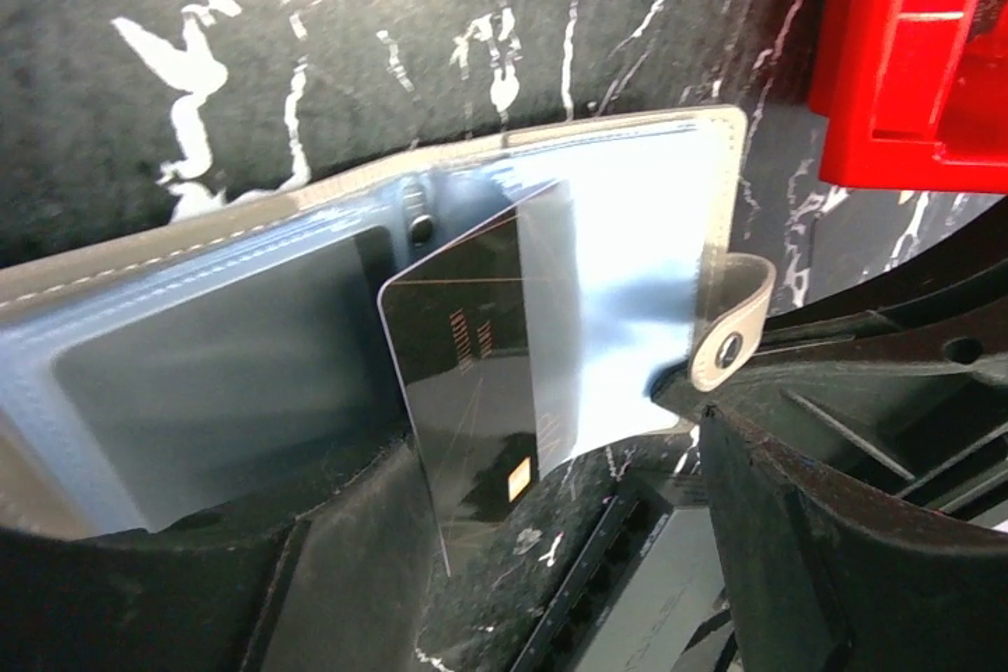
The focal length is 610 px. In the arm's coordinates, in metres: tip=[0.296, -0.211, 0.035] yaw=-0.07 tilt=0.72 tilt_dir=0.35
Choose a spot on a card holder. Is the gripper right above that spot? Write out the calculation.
Card holder: at (195, 360)
Where the gripper would land: (552, 396)
Gap right in the image ~ -0.069 m
Gap up in the image ~ 0.039 m
Image right, in the arm's axes = (cos(yaw), sin(yaw)) = (cos(-0.07), sin(-0.07)) = (0.998, -0.070)
Image up, in the arm's axes = (-sin(yaw), cos(yaw)) = (0.070, 0.998)
Move = gap right * image right + gap up * image up = -0.069 * (0.998, -0.070) + 0.039 * (0.070, 0.998) = (-0.066, 0.044) m
Goal = tip + move = (0.296, -0.211) + (-0.066, 0.044) = (0.230, -0.167) m
Length of the move = sqrt((-0.066)**2 + 0.044**2) = 0.079 m
Lined up (within 0.02 m)? 0.079 >= 0.02, so no
